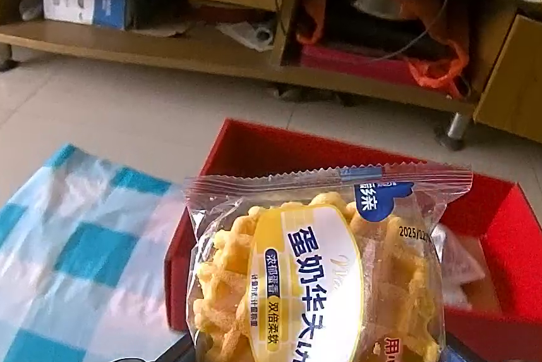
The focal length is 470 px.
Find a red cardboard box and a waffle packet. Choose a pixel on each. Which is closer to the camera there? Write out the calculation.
Red cardboard box: at (538, 321), depth ≈ 28.7 cm
Waffle packet: at (313, 310), depth ≈ 12.9 cm
Compare the depths: 12.9 < 28.7
Closer: waffle packet
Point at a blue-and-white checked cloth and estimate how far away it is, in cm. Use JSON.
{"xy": [57, 287], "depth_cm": 30.2}
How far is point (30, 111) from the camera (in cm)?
83.7
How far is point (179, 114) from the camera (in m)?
0.912
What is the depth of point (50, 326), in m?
0.280
